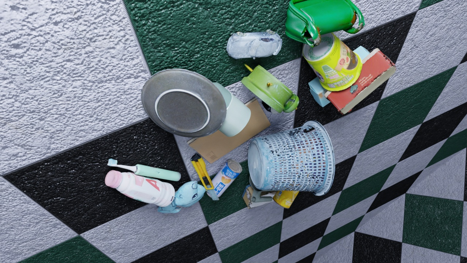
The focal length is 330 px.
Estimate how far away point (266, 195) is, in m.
1.106
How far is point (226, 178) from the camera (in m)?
1.012
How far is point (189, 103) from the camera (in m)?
0.669
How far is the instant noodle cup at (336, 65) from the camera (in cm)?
78.6
